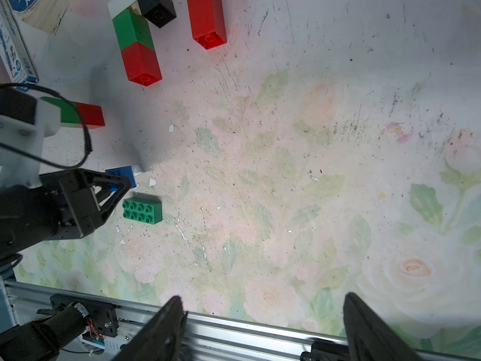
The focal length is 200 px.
What's the forward offset of the dark green oblong lego brick @ (130,24) from the fingertips along the tool axis? In cm, please. A rough figure will do. Answer in JSON. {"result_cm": 27}
How much lateral travel brings the tool tip in line with the dark green oblong lego brick @ (130,24)? In cm, please. A rough figure will do. Answer in JSON. Count left as positive. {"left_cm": 18}
In the robot's wrist image, does the tool tip move up or down to aim at the dark green oblong lego brick @ (130,24)? Answer in JSON. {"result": "up"}
